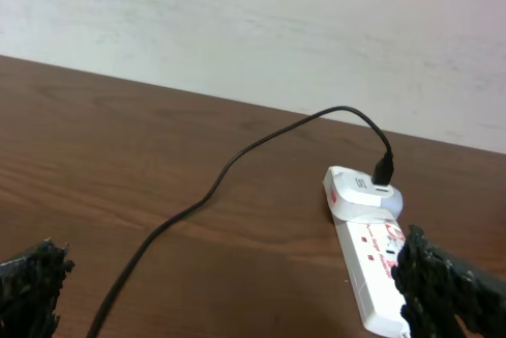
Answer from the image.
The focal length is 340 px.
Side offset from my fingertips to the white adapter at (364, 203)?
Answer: Right by 138 mm
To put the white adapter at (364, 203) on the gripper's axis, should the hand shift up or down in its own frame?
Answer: Down
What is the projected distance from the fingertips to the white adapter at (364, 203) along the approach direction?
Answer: Approximately 206 mm
